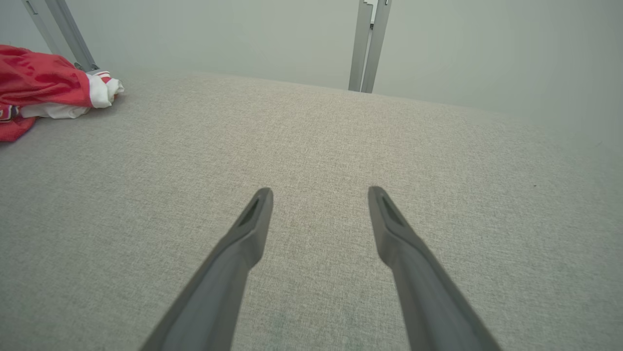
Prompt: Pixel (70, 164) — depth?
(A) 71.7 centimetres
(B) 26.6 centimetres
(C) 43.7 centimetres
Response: B

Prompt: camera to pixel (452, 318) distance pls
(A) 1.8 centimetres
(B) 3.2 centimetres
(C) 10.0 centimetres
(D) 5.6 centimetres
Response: D

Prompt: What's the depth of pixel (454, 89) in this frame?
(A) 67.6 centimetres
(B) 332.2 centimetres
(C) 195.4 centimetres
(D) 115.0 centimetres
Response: A

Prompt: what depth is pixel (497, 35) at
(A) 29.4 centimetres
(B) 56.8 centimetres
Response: B

